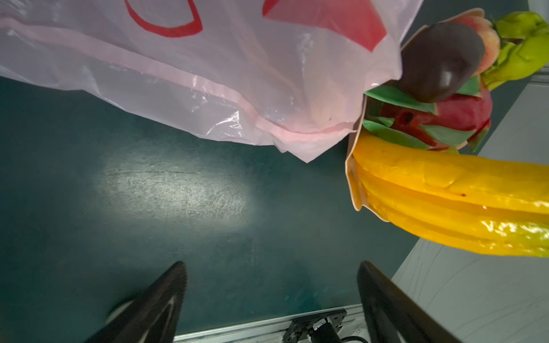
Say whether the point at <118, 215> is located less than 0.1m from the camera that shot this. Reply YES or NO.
NO
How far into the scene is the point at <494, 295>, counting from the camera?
approx. 0.454m
